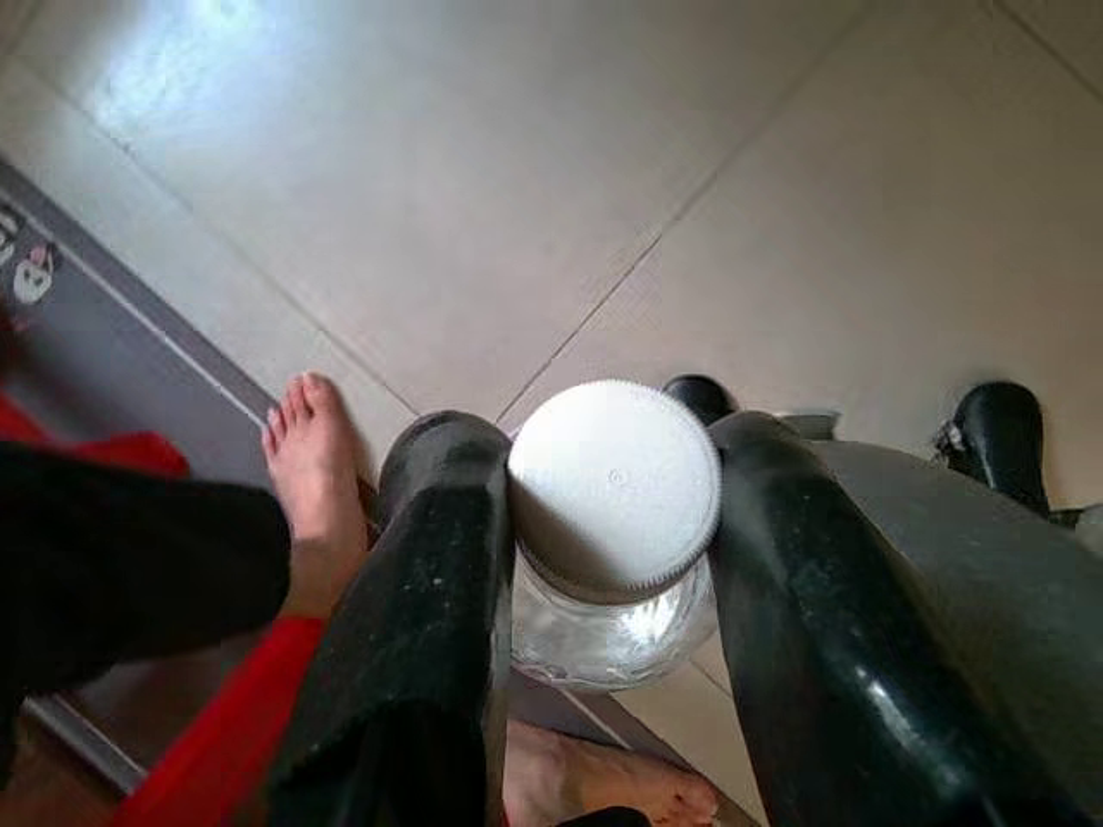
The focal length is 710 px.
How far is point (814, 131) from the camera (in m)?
0.597
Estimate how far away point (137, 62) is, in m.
0.669
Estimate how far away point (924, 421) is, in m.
0.622
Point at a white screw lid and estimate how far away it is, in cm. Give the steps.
Location: (614, 466)
Endpoints: (614, 381), (614, 602)
Size in the image = 602 - 381 = 221 px
True size: about 2.8 cm
Depth = focal length * true size / size in the image = 710 * 2.8 / 221 = 9.0 cm
